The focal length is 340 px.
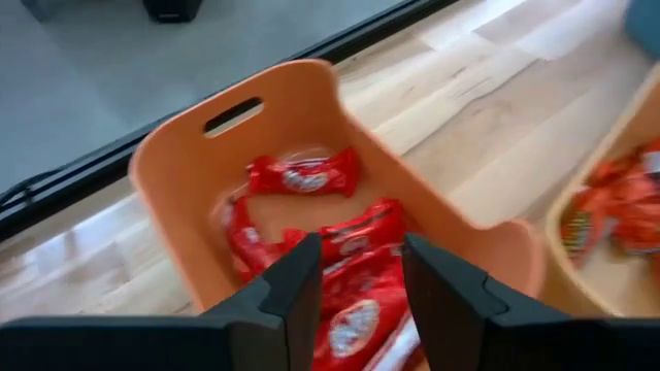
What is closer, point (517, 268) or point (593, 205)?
point (517, 268)

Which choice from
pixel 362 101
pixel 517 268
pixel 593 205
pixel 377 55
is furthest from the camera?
pixel 377 55

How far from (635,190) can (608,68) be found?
0.163 meters

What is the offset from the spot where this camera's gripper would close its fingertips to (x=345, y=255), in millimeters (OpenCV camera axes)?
(-2, 23, 101)

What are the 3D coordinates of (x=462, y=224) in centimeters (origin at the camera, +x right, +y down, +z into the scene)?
(7.4, 2.0, 19.1)

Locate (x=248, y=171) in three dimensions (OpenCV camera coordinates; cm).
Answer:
(-6.7, -1.4, 26.4)

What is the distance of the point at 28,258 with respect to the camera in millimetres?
254

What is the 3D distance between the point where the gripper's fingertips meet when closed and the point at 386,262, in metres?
0.105

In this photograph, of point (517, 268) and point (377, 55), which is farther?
point (377, 55)

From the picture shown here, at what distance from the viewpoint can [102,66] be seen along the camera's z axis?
5.910ft

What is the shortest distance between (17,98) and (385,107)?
2.221 meters

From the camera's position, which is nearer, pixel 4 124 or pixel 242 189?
pixel 242 189

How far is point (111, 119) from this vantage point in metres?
1.566

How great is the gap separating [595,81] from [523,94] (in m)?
0.071

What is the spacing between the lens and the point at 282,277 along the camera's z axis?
0.073 meters

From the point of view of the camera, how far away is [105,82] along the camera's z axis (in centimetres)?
172.2

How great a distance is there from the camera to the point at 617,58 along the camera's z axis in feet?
1.072

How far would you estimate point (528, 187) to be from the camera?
0.257 m

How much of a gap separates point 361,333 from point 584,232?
14.9 cm

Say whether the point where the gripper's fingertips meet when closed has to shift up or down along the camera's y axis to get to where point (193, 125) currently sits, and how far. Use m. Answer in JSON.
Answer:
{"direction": "up", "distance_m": 0.061}

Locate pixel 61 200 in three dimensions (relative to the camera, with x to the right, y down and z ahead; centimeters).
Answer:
(-22.4, 1.0, 27.2)

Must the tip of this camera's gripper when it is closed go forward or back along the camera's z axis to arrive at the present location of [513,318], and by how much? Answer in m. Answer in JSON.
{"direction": "back", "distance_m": 0.053}

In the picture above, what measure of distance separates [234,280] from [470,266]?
17.7cm

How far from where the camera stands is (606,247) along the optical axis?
0.728ft

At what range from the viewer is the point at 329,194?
0.256 metres

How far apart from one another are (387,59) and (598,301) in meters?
0.288

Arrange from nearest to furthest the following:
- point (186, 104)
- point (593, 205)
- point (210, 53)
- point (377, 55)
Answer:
point (593, 205), point (377, 55), point (186, 104), point (210, 53)
